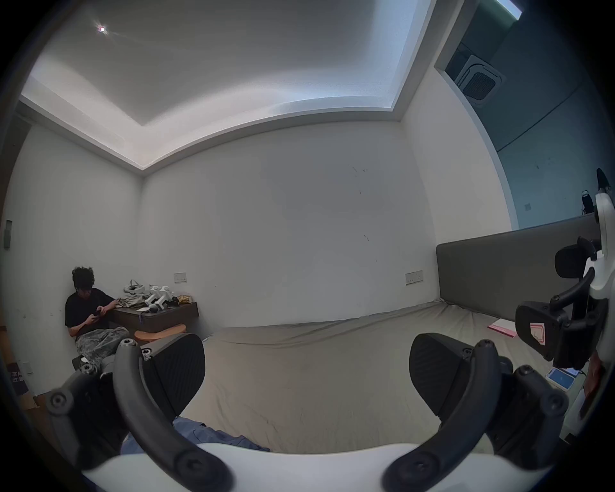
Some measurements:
Identify the one closer to the camera: the spot at (x=300, y=219) or the spot at (x=261, y=337). The spot at (x=261, y=337)
Which one is closer up, the spot at (x=364, y=403) or the spot at (x=155, y=274)? The spot at (x=364, y=403)
The spot at (x=237, y=274) and the spot at (x=300, y=219): distance? In m, please. Approximately 0.72 metres
